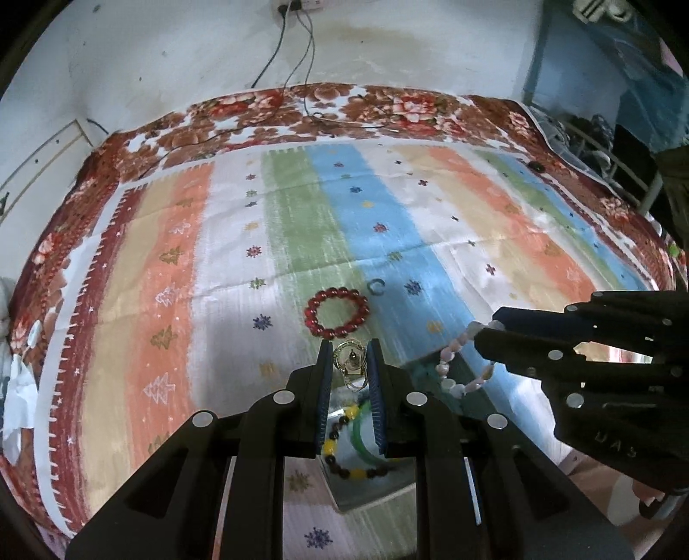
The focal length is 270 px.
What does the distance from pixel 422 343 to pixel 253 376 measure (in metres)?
0.184

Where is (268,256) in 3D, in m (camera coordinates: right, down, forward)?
(-0.110, -0.038, 0.350)

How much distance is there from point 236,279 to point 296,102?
764 mm

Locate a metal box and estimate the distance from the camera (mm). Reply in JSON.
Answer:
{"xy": [370, 487], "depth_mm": 182}

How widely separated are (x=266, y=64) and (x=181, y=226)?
0.782 meters

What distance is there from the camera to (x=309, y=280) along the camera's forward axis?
329 millimetres

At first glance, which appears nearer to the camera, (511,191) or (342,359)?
(342,359)

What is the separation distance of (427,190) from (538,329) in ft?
1.391

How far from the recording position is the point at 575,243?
16.98 inches

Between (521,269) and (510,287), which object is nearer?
(510,287)

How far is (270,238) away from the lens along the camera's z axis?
37.3 cm

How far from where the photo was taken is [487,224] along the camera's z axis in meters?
0.434

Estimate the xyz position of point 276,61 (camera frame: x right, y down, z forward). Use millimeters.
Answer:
(-268, -824, 694)

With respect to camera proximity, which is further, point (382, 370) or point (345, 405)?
point (345, 405)

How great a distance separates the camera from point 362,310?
1.006 ft

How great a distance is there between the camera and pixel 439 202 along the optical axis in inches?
18.00

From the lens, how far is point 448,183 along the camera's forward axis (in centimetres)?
51.2

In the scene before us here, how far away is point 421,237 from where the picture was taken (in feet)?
1.286
